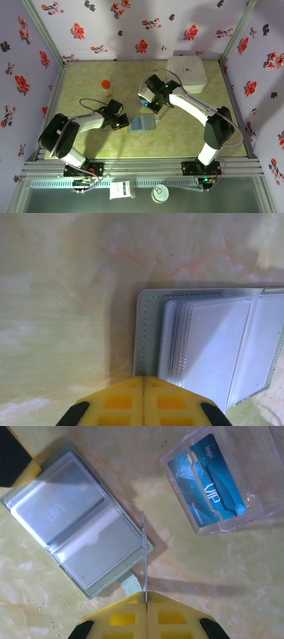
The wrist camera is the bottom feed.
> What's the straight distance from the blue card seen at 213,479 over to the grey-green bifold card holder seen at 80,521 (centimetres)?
15.3 centimetres
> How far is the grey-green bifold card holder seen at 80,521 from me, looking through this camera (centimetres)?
Around 19.9 centimetres.
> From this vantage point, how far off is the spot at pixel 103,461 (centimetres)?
I'd estimate 20.2 centimetres.
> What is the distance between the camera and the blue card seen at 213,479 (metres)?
The depth is 0.178 metres.
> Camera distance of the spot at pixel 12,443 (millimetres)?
Roughly 139 millimetres.
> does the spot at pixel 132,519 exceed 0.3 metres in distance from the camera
No.
